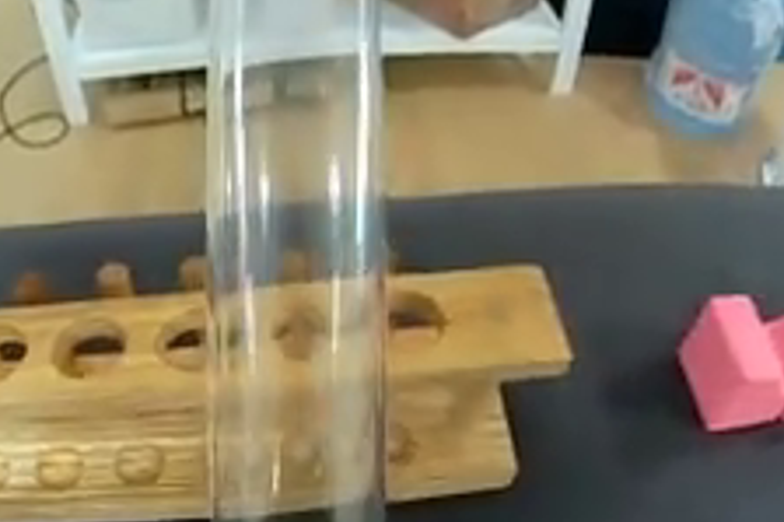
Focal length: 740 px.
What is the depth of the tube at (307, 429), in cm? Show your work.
True size ≈ 2.2 cm
Endpoints: (211, 429), (383, 429)
Apparent size = 383 − 211 = 172 px
Distance from the camera = focal length × true size ÷ apparent size = 740 × 2.2 ÷ 172 = 9.5 cm
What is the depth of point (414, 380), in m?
0.198
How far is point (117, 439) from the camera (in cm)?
26.2
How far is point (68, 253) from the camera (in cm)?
33.6
